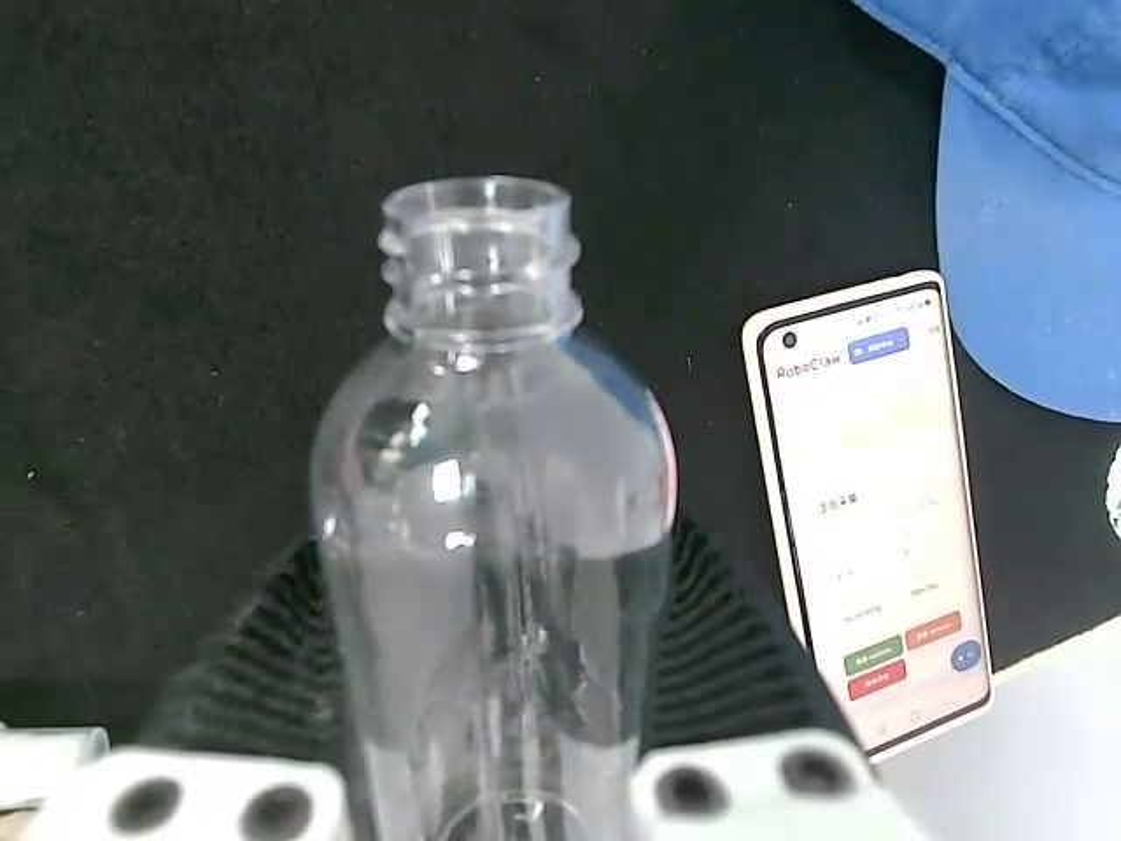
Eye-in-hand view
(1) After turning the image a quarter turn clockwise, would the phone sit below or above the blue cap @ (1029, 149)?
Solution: above
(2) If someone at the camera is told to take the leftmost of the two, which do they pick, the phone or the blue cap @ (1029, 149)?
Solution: the phone
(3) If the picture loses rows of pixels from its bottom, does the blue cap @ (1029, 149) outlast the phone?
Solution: yes
